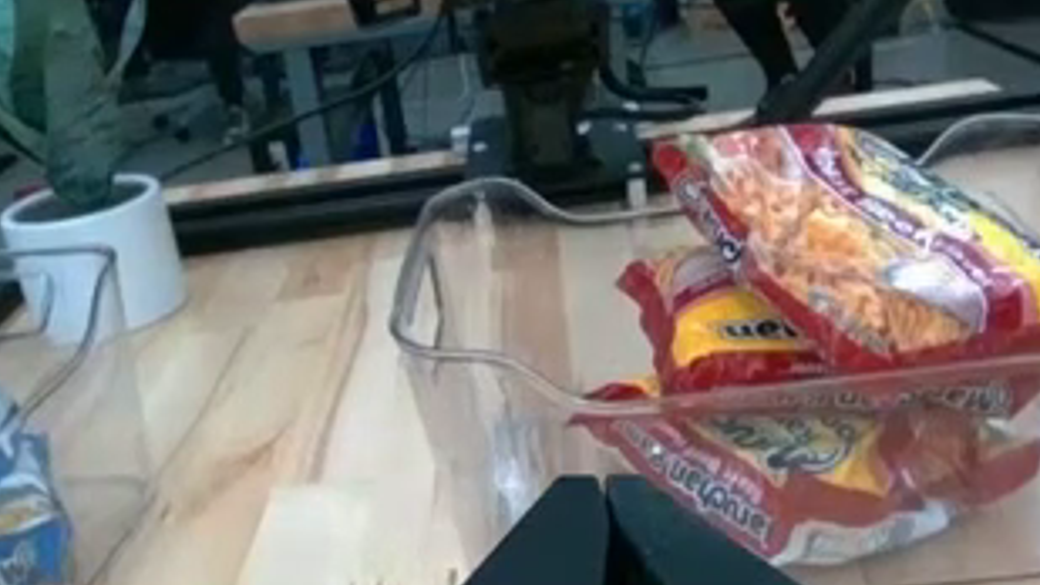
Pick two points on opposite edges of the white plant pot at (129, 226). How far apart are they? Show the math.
Actual size: about 9.4 cm
Edge pixels: (20, 280), (171, 235)
Size in pixels = sqrt((171 - 20)^2 + (280 - 235)^2) = 158 px
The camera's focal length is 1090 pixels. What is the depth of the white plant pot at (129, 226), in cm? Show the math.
Distance from the camera = focal length * actual size / size in pixels = 1090 * 9.4 / 158 = 64.8 cm
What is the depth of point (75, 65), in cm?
62.1
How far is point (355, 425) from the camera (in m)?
0.527
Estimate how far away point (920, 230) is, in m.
0.369
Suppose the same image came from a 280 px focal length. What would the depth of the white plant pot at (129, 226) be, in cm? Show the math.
Distance from the camera = focal length * actual size / size in pixels = 280 * 9.4 / 158 = 16.7 cm
